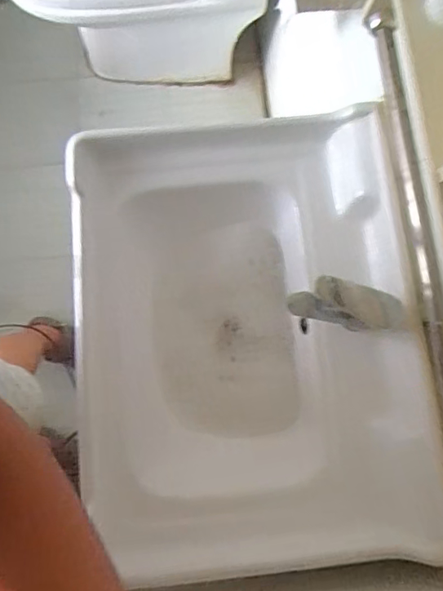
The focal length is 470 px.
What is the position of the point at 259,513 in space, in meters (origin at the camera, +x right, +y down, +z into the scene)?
(0.048, 0.276, 0.660)

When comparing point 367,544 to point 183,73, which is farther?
point 183,73

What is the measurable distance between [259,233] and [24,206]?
1.019m

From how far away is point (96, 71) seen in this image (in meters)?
1.416

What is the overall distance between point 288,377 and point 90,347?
315mm

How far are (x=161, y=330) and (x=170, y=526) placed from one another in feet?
0.884

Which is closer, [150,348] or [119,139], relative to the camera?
[119,139]

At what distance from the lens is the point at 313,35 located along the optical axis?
128.1cm

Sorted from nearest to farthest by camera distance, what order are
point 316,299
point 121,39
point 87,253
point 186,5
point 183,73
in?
point 316,299 < point 87,253 < point 186,5 < point 121,39 < point 183,73

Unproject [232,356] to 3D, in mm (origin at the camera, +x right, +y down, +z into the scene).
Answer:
(16, 92, 772)

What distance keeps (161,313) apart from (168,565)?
0.333 meters

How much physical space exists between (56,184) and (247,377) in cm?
101.8

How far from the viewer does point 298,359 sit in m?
0.746

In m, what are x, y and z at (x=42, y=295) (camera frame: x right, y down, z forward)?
(-0.604, -0.005, 1.598)

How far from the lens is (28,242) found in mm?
1493

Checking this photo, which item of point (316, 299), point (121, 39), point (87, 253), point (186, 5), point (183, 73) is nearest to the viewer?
point (316, 299)

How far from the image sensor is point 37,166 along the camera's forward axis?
1475mm

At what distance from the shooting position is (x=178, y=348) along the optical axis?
774 mm

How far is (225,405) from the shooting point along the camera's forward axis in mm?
753

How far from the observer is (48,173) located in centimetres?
146.1

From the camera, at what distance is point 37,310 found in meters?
1.634

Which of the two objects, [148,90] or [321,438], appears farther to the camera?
[148,90]

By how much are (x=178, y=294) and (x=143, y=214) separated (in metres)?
0.141
